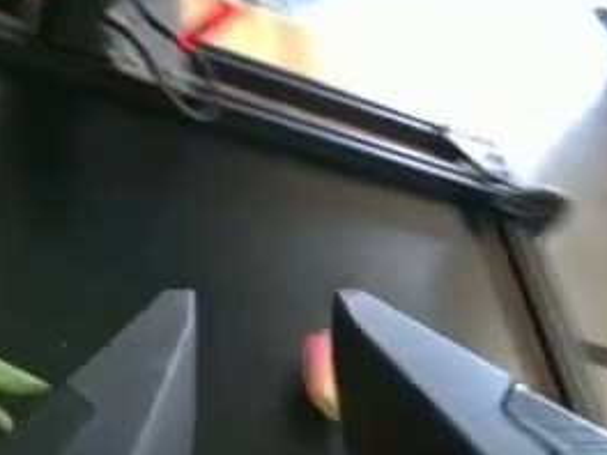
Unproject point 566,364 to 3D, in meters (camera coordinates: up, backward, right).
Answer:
(-0.094, -0.546, 0.180)

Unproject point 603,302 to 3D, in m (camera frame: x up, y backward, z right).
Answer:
(-0.208, -2.224, 0.833)

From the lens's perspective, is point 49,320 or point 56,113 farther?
point 56,113

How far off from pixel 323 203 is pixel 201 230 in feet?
0.37

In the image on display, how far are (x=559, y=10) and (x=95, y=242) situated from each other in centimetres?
364.2

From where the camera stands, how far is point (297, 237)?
0.51m

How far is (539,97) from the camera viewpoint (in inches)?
115.58

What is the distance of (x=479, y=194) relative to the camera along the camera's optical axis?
63.0 cm

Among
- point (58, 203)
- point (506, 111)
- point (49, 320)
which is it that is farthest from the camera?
point (506, 111)

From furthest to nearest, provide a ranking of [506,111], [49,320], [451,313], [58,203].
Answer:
[506,111]
[451,313]
[58,203]
[49,320]

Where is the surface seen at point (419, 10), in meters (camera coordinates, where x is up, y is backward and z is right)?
(0.855, -2.979, 0.445)

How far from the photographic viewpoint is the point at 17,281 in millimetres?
380

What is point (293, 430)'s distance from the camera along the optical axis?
1.344ft

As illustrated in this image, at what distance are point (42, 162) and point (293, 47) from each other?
0.28 meters

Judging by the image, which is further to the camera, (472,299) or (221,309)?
(472,299)

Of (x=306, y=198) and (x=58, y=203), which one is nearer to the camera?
(x=58, y=203)

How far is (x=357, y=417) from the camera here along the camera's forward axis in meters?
0.09

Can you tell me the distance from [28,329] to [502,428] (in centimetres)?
33.8

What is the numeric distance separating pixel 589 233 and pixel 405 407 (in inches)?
98.81

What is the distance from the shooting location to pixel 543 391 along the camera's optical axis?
20.91 inches

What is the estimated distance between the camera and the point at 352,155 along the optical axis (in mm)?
585

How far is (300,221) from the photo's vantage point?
52.5 centimetres

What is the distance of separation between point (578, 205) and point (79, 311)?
236.1 centimetres
